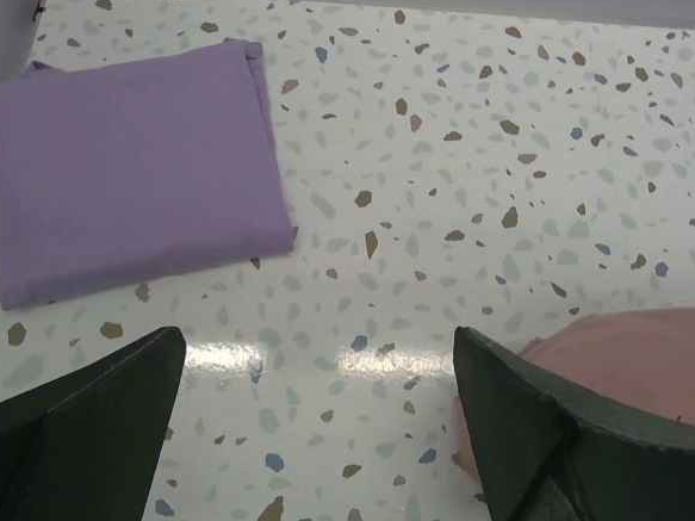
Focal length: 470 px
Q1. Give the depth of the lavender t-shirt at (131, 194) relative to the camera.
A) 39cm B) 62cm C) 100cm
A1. A

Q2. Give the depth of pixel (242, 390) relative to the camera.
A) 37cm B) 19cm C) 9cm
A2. A

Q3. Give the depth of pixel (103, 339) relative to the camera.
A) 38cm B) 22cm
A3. A

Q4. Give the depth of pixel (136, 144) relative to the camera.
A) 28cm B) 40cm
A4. B

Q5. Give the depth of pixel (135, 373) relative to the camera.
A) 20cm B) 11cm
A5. B

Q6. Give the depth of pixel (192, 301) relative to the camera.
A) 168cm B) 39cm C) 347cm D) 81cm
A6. B

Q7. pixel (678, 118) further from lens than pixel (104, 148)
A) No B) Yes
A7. B

